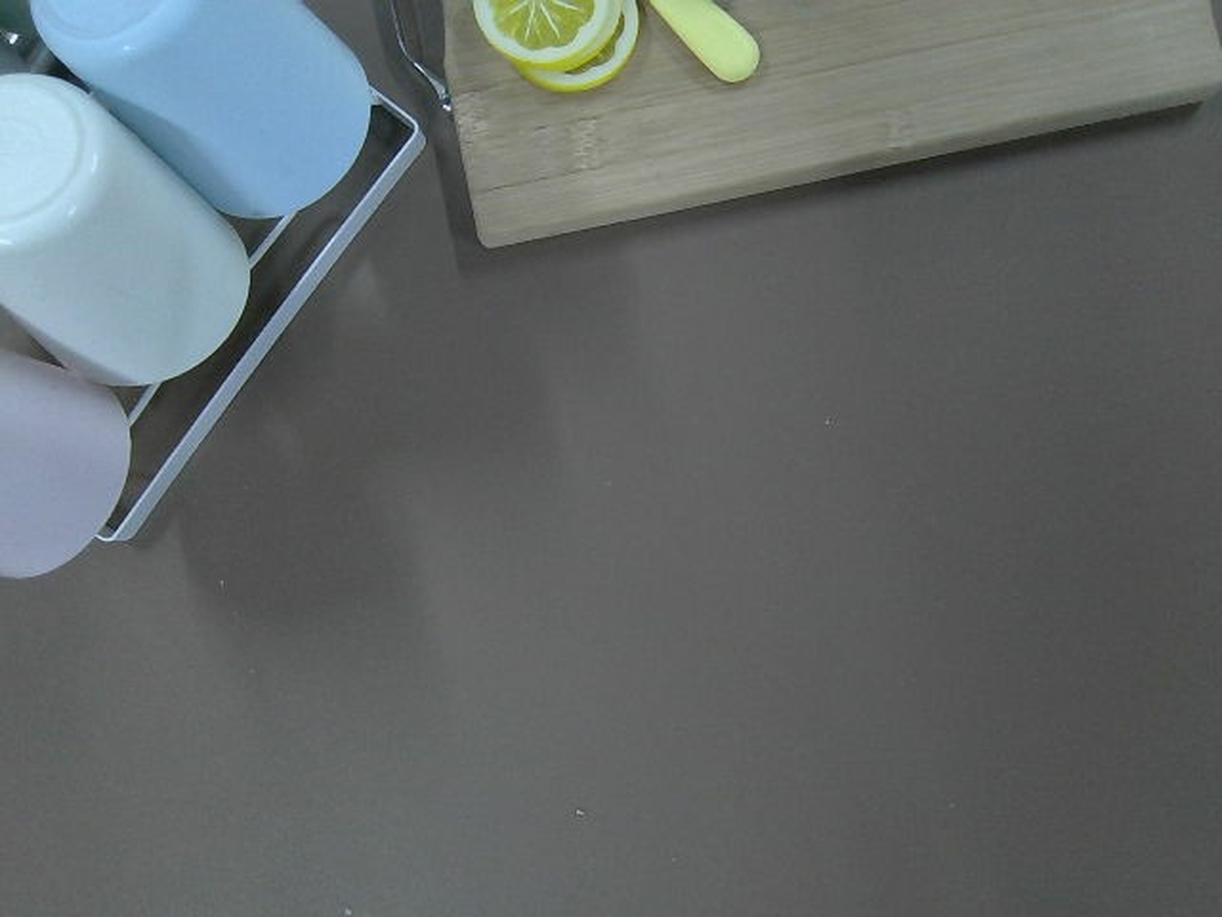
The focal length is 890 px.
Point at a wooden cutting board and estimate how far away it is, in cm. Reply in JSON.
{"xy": [867, 85], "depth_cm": 38.2}
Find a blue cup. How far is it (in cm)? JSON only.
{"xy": [243, 90], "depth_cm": 27.0}
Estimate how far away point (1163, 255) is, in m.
0.39
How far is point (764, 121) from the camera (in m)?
0.38
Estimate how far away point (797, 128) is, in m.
0.38
